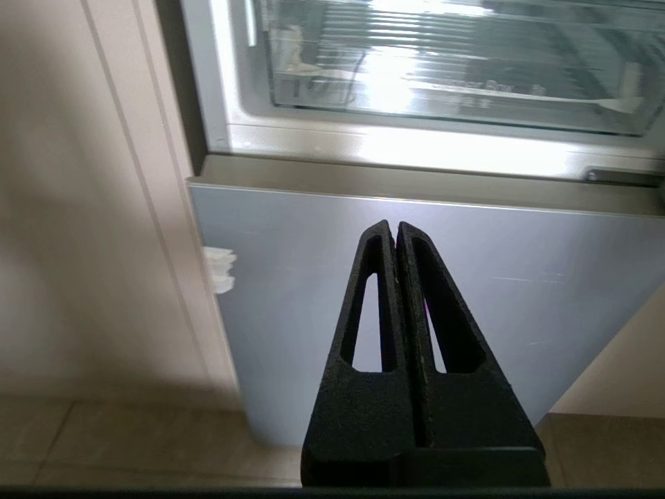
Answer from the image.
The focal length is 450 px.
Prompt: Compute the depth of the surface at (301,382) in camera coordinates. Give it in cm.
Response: ~84.2 cm

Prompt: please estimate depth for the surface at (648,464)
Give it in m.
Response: ~1.055 m

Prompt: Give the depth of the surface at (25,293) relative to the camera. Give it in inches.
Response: ~32.8 in

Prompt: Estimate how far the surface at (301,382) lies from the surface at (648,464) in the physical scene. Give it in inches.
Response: ~35.2 in

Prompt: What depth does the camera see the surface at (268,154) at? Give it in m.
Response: ~0.555 m

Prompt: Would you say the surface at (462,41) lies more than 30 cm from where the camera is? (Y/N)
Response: Y

